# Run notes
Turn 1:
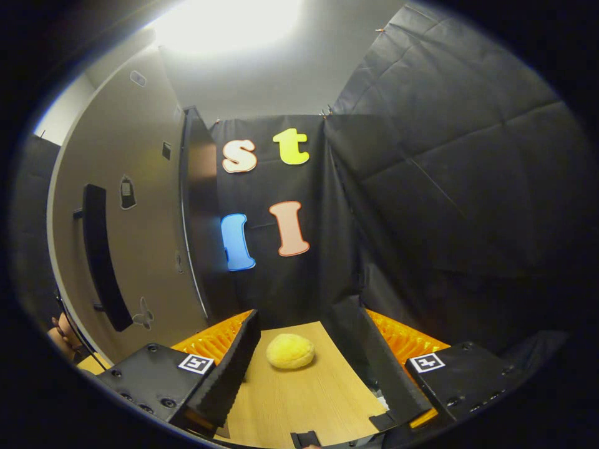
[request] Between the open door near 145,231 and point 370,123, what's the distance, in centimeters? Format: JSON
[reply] {"estimate_cm": 78.9}
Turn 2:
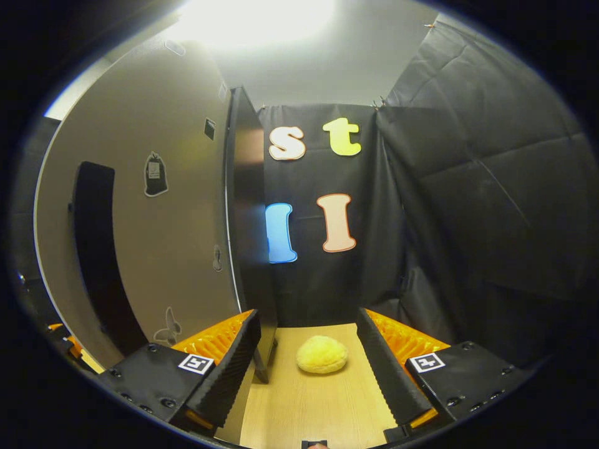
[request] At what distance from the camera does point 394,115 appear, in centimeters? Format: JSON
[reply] {"estimate_cm": 74.7}
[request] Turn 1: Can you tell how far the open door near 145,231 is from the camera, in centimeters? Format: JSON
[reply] {"estimate_cm": 25.4}
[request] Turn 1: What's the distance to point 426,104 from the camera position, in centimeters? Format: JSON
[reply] {"estimate_cm": 36.1}
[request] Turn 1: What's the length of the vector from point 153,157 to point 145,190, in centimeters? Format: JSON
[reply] {"estimate_cm": 8.1}
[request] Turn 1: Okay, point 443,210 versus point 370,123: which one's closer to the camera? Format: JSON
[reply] {"estimate": "point 443,210"}
